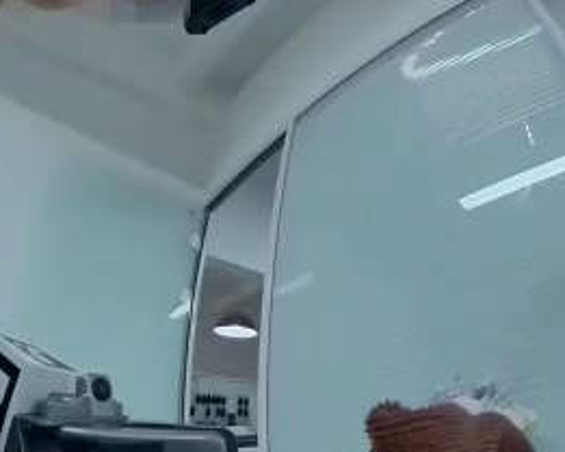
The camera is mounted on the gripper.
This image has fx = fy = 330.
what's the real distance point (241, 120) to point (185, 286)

3.8 ft.

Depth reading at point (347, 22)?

5.6 ft.

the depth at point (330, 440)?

2.4 ft.

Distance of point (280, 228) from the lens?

4.3 ft.

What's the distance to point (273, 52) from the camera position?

8.1 ft.

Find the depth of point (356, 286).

2.8 ft.

